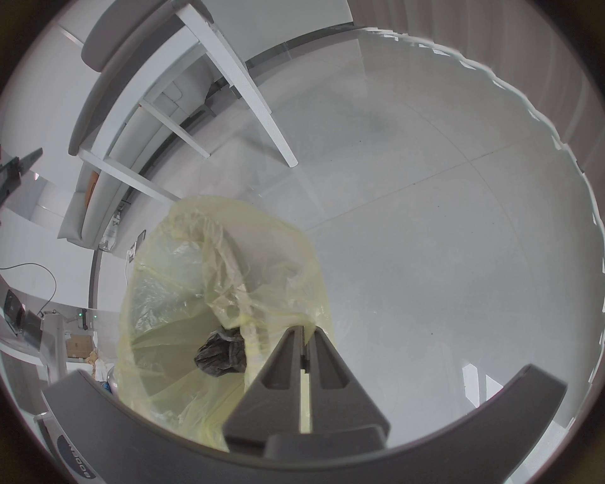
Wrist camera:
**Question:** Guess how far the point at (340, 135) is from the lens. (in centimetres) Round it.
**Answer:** 39 cm

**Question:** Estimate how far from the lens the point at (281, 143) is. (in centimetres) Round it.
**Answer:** 35 cm

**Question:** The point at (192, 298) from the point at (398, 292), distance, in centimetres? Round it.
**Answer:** 32 cm

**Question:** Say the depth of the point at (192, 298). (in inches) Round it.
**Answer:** 7 in

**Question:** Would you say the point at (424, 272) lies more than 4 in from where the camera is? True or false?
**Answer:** True

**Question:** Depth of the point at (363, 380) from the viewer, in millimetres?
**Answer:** 223 mm

